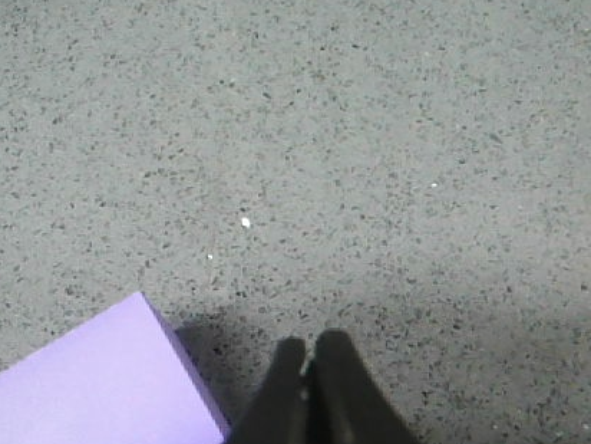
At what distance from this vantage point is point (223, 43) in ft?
1.100

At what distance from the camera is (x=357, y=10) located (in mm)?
341

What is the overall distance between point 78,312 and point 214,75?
0.402ft

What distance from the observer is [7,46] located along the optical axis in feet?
1.107

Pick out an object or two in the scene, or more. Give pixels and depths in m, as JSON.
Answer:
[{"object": "lilac-purple foam cube", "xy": [95, 441], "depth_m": 0.215}]

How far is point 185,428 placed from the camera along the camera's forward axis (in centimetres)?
21.6

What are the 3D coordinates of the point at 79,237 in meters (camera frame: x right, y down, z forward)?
(-0.091, 0.007, 0.302)

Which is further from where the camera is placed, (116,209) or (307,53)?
(307,53)

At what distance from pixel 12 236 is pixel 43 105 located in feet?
0.208

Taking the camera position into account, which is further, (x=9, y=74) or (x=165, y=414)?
(x=9, y=74)

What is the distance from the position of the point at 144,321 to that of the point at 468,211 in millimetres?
148

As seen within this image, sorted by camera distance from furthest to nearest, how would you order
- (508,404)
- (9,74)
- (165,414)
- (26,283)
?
(9,74) > (26,283) > (508,404) > (165,414)

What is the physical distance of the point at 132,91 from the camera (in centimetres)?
32.7

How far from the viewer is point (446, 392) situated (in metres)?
0.276

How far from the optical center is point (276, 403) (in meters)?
0.092

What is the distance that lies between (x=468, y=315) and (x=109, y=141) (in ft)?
0.568

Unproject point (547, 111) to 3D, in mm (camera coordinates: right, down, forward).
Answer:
(115, -50, 319)

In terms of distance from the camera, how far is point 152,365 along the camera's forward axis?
0.729ft
